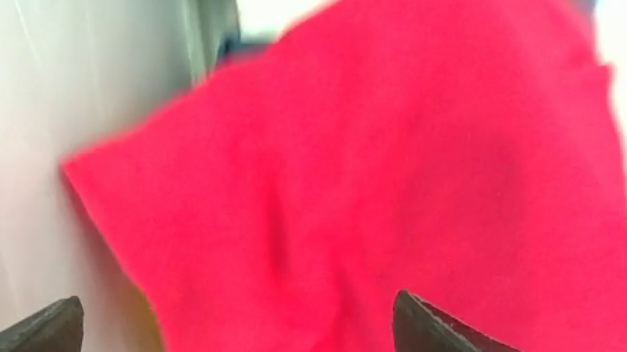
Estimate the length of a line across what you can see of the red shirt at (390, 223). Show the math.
Real span ≈ 23.6 cm
Edge pixels: (163, 339), (612, 112)
Span in pixels = √((612 - 163)² + (339 - 112)²) = 503 px
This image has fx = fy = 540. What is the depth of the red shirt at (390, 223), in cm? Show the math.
Depth = focal length · real span / span in pixels = 540 · 23.6 / 503 = 25.3 cm
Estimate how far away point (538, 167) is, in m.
0.23
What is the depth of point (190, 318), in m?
0.26
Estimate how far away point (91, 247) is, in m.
0.25
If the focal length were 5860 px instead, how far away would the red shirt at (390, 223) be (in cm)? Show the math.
Depth = focal length · real span / span in pixels = 5860 · 23.6 / 503 = 274.9 cm
